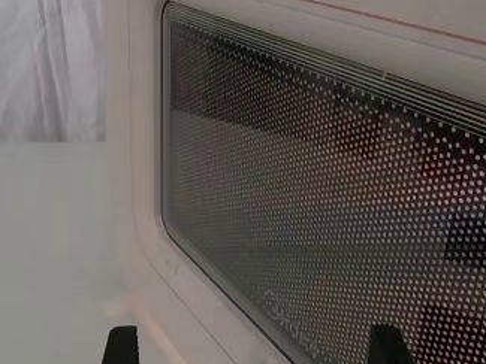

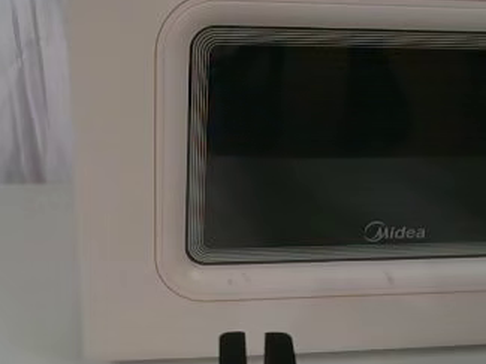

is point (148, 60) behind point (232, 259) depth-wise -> No
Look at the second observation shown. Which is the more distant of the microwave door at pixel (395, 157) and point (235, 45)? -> The microwave door at pixel (395, 157)
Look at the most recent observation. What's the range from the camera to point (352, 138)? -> ~11.7 inches
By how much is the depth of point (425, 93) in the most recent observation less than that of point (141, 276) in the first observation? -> 2.5 inches
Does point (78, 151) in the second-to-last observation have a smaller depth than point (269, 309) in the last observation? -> No
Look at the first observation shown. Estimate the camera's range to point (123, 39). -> ~11.9 inches
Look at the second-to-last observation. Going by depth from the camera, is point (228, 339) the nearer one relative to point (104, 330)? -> Yes
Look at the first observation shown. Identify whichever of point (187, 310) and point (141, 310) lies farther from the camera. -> Point (141, 310)
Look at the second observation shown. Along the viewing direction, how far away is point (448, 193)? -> ~12.6 inches
